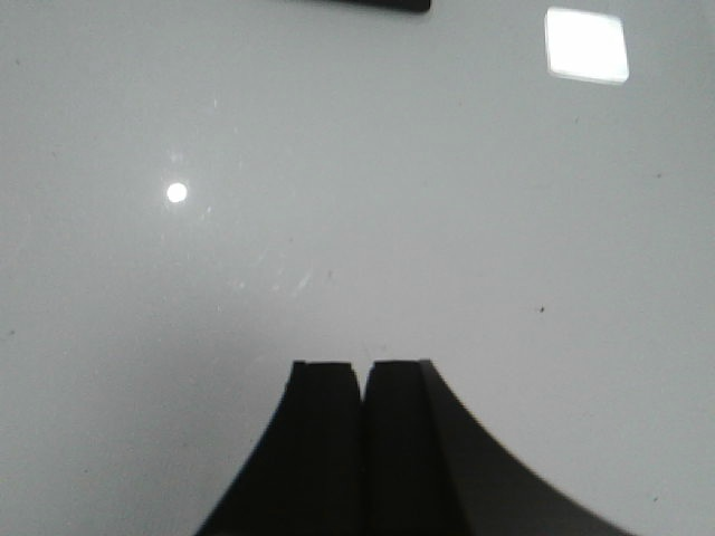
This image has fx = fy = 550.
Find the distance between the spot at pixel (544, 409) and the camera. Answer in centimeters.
35.7 centimeters or so.

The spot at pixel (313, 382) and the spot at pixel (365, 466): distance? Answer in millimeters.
roughly 23 millimeters

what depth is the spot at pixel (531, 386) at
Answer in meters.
About 0.362 meters from the camera.

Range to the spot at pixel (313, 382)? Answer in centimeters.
I'd estimate 10.5 centimeters.

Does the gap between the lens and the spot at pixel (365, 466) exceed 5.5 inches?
no

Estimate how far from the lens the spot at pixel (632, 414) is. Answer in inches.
Maybe 14.2 inches.

